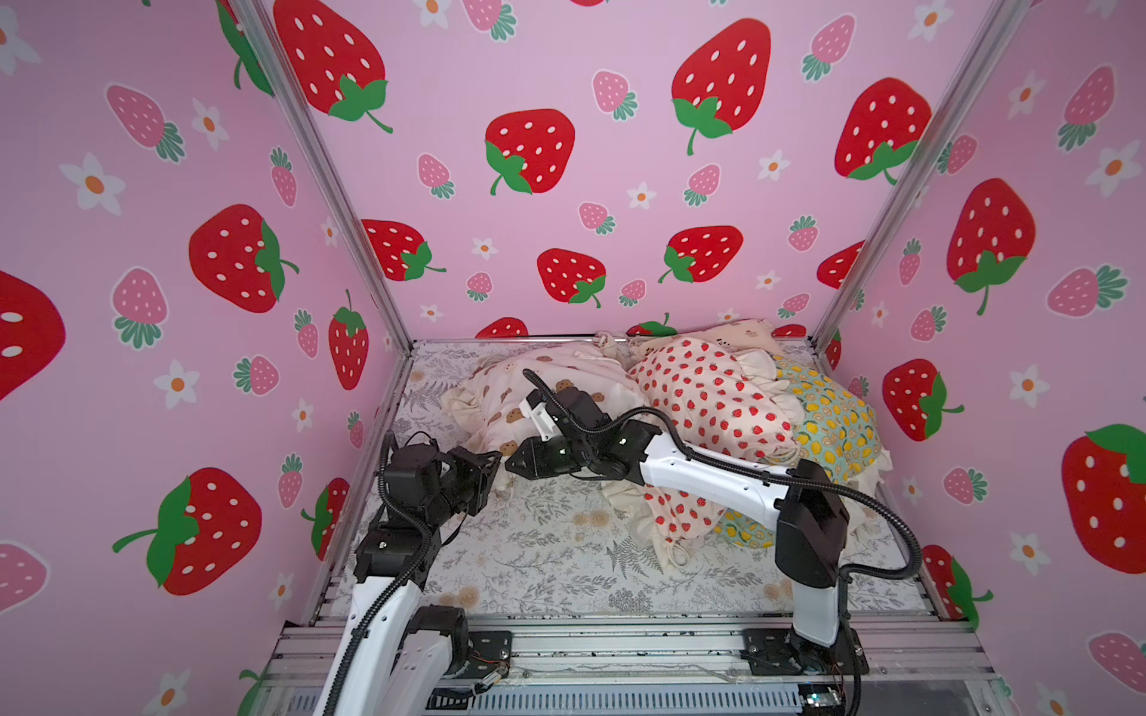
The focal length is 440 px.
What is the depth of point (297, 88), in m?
0.777
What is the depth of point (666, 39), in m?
0.745
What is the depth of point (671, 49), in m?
0.758
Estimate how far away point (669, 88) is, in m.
0.798
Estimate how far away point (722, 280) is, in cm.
113.6
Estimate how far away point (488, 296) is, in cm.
118.0
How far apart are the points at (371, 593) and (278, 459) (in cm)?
45.2
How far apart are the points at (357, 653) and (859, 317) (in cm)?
122.3
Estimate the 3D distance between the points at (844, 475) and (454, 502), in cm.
68.1
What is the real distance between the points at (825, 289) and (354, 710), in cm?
124.3
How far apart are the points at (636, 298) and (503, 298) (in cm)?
36.3
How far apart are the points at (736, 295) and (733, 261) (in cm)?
12.4
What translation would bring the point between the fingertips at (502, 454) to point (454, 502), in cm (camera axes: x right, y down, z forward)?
-4.2, 4.7, -13.4
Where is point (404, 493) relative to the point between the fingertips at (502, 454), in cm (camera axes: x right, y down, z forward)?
-8.0, 1.4, -21.3
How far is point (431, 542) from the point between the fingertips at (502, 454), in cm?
23.2
